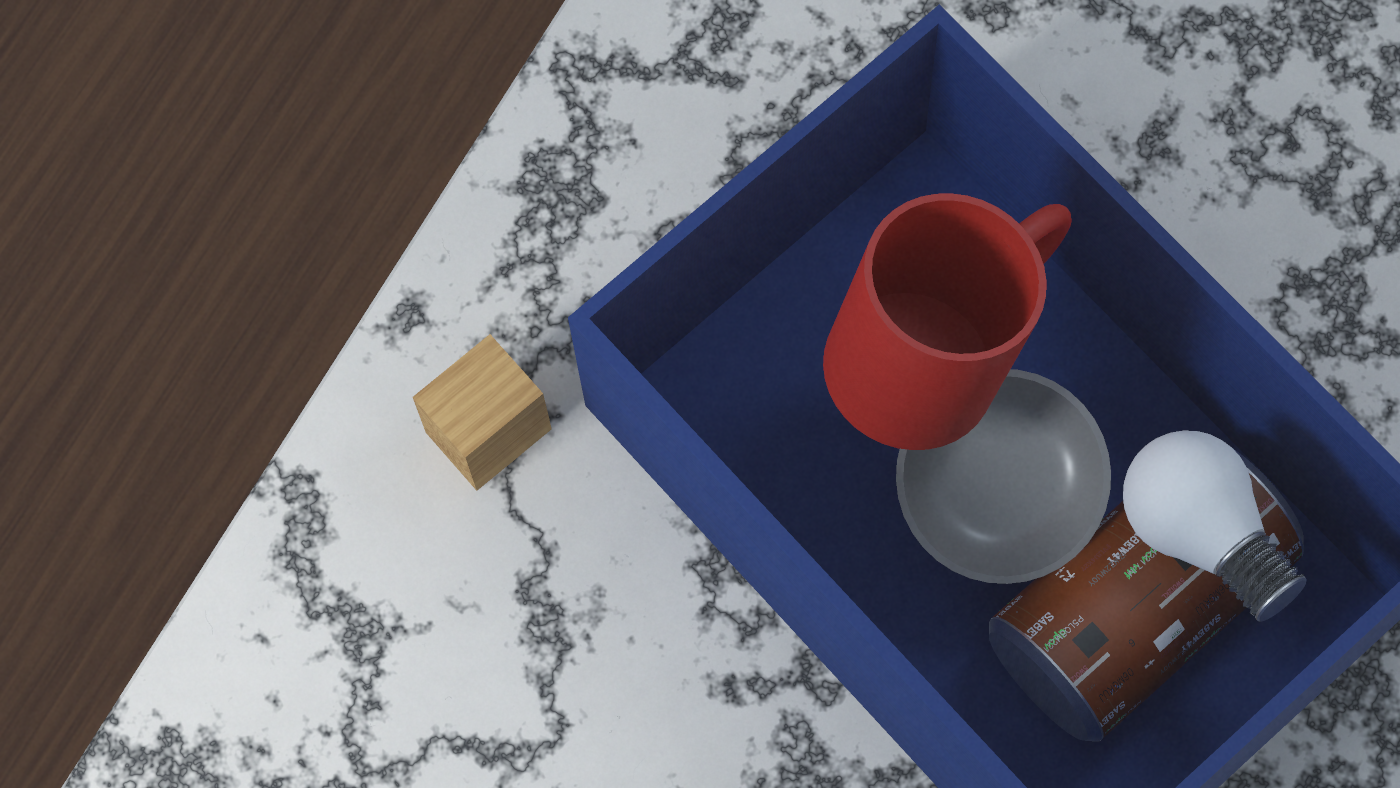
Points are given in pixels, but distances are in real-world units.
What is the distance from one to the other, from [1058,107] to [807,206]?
0.13m

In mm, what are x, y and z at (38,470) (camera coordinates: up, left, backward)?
(-50, 433, -2080)

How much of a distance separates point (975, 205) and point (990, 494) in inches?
5.62

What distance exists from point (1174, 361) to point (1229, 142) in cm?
11.6

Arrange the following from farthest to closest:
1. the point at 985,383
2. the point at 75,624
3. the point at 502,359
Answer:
the point at 75,624 > the point at 502,359 > the point at 985,383

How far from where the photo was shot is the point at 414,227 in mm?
2123

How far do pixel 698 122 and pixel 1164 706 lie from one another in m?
0.33

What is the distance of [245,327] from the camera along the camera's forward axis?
6.908ft

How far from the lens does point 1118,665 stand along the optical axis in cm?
126.4

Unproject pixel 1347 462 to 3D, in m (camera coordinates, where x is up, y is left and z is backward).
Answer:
(-0.027, -0.256, -1.255)

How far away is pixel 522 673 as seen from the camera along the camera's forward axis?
4.376 ft

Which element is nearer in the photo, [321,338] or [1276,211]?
[1276,211]

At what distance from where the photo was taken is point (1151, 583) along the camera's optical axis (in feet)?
4.16

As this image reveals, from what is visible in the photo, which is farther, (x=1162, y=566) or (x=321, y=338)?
(x=321, y=338)

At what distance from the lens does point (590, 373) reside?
1.30 metres

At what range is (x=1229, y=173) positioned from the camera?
4.568ft

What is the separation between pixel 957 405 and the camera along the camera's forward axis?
1232 mm

